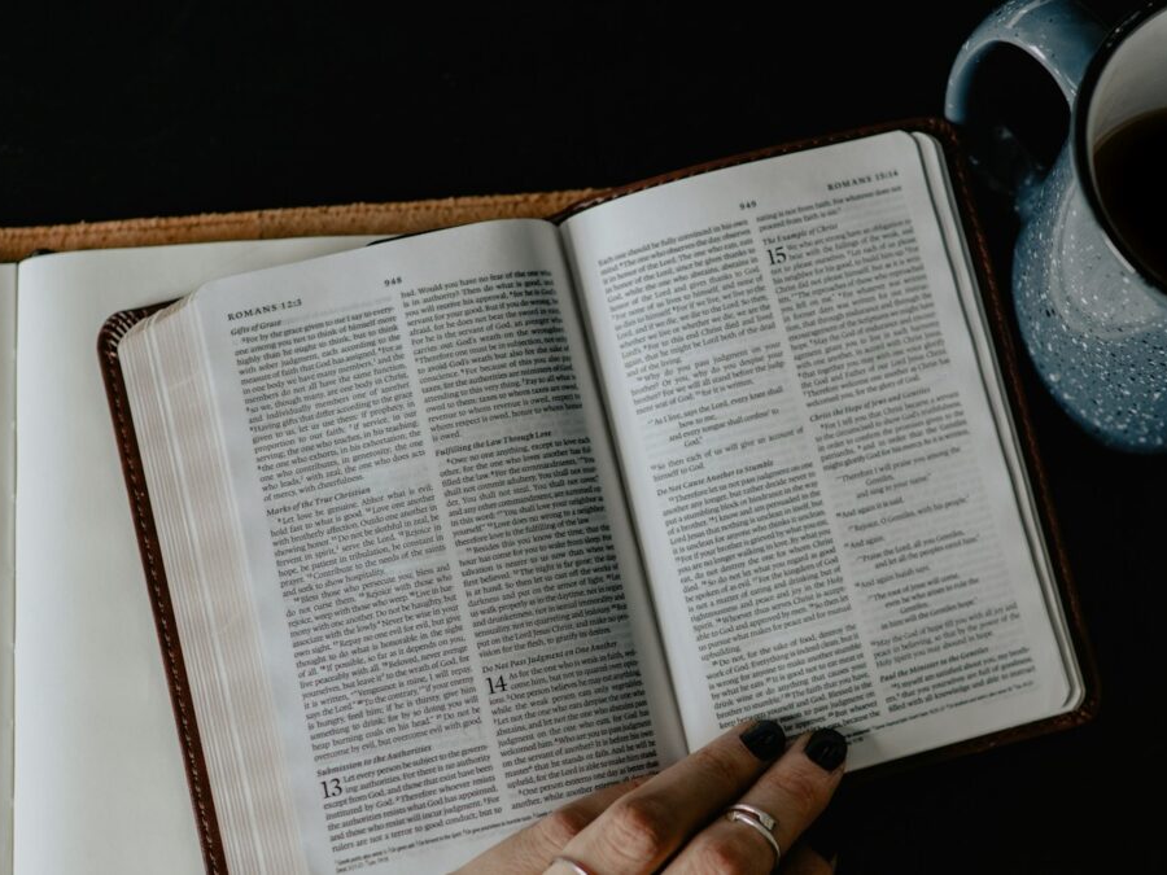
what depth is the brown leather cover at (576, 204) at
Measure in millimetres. Approx. 399 mm
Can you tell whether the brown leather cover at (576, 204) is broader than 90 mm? Yes
